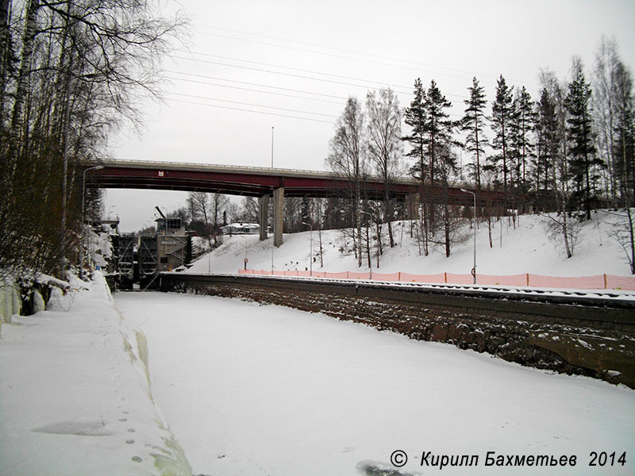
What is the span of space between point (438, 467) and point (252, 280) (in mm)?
32899

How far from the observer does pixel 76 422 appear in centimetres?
357

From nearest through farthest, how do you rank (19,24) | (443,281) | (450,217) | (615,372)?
(19,24) → (615,372) → (443,281) → (450,217)

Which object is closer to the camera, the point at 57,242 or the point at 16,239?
the point at 16,239

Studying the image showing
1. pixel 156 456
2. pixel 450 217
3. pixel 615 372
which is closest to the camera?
pixel 156 456

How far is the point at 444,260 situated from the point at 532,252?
6.87 metres

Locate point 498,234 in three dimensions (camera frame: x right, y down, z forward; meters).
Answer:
(15.53, -0.31, 36.91)

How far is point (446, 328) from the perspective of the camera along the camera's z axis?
16.8 metres

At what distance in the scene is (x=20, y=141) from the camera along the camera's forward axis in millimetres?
8797

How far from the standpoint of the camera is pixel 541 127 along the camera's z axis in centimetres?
3444

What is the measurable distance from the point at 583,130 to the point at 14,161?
33.3 meters

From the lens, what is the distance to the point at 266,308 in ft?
110

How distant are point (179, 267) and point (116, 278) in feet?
32.0

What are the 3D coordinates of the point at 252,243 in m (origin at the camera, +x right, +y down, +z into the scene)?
(-9.93, 0.91, 65.88)

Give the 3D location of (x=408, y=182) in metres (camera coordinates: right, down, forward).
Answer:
(11.85, -7.19, 55.94)

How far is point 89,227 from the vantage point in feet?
117

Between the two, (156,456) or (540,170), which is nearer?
(156,456)

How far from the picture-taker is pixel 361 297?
912 inches

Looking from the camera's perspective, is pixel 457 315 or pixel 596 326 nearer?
pixel 596 326

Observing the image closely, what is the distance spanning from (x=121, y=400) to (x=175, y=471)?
4.83 ft

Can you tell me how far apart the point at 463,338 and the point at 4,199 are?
47.4 feet

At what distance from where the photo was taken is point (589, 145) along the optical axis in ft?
101

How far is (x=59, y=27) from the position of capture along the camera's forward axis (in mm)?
6094
